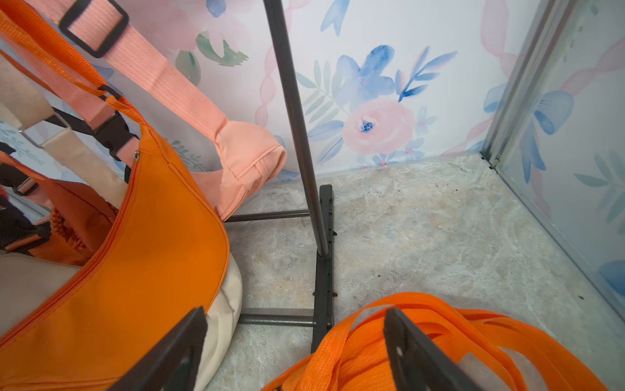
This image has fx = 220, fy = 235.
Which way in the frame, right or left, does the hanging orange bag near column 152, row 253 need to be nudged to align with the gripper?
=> right
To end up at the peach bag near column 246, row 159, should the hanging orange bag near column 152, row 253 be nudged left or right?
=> right
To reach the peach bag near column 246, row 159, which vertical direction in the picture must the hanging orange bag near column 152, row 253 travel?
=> up
